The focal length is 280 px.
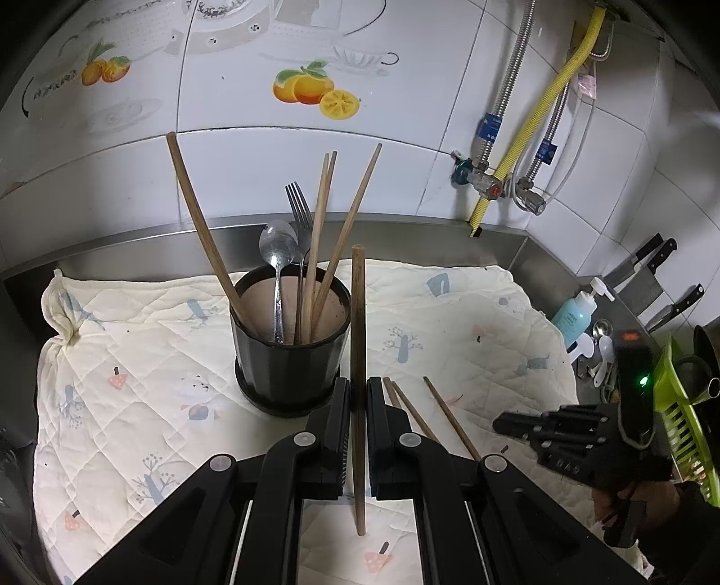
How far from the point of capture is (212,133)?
0.703ft

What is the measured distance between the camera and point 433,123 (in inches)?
11.78

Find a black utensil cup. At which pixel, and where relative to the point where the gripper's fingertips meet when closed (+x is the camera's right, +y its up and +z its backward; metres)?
(290, 356), offset (-0.050, 0.003, -0.065)

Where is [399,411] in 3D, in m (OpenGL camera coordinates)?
(0.014, -0.037, -0.099)

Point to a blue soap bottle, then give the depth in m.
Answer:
[574, 315], 0.403 m

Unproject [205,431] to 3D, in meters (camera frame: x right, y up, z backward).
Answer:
(-0.152, -0.116, -0.223)

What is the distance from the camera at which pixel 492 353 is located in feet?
1.280

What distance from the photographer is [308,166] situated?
29.1 cm

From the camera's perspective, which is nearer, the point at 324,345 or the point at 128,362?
the point at 324,345

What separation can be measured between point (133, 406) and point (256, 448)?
0.148 metres

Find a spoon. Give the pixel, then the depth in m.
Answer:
(277, 252), 0.255 m

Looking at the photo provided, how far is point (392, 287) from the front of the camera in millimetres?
408

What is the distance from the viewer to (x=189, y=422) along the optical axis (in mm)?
223

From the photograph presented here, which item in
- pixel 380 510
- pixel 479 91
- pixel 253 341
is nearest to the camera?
pixel 253 341

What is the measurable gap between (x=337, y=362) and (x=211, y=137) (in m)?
0.267

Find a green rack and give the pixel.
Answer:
(684, 419)

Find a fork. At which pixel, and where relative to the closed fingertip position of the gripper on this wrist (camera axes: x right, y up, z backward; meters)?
[298,207], offset (-0.060, 0.136, -0.121)

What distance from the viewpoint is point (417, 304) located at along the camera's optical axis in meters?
0.423

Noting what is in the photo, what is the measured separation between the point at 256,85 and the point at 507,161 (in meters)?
0.383

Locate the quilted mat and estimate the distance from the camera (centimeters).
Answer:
(473, 324), 42.2 centimeters

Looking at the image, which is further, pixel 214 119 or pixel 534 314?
pixel 534 314

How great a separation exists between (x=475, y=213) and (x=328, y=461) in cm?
47.3

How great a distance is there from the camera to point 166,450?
194 mm
